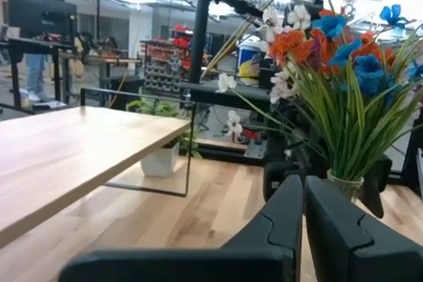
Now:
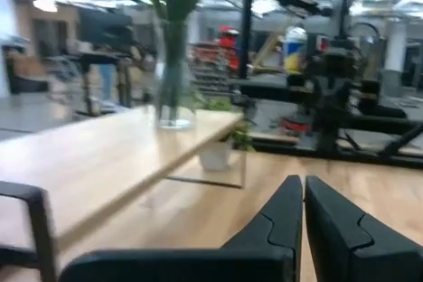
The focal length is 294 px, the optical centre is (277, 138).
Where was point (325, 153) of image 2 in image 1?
[273, 162]
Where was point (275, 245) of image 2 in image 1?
on the gripper
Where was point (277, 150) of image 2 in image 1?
[224, 158]
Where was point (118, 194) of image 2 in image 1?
[39, 207]
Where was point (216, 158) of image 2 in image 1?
[159, 164]
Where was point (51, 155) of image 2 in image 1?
out of view
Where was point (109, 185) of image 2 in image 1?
[29, 196]
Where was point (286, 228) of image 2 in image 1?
on the gripper
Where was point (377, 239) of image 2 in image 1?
on the gripper
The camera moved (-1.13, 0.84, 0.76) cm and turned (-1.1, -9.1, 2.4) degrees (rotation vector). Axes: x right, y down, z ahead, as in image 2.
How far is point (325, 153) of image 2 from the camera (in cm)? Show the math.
Same point in image 1: (273, 162)
Lens distortion: small
Corrected for the turn = (273, 162) rotated by (1.1, 9.1, -2.4) degrees = (321, 156)
Parallax in x = 321 - 325 = -4 px, too small to triangulate
Estimated depth: about 82.5 cm
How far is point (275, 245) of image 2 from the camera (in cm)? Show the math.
Same point in image 1: it moves with the camera, so can't triangulate
Estimated depth: about 5.9 cm
